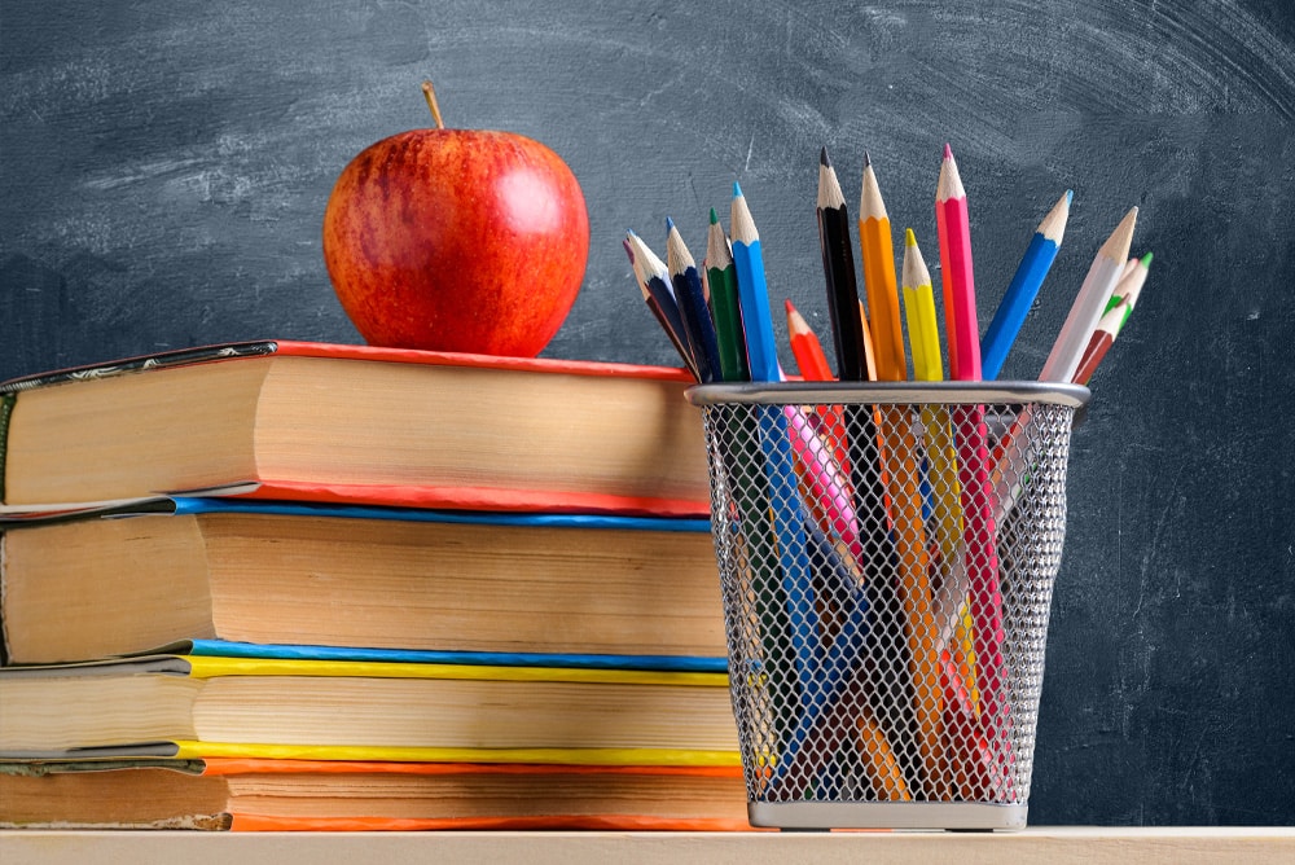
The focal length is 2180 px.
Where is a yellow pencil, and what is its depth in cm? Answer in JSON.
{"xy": [938, 446], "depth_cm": 53.0}
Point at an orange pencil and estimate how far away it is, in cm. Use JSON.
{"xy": [900, 471], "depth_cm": 53.2}
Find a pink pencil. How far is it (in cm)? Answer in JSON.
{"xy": [971, 449], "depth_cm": 53.1}
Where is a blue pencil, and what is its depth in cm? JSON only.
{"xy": [776, 456], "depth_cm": 53.6}
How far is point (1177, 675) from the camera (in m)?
0.698
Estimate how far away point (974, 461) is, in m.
0.532
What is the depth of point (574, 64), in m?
0.714
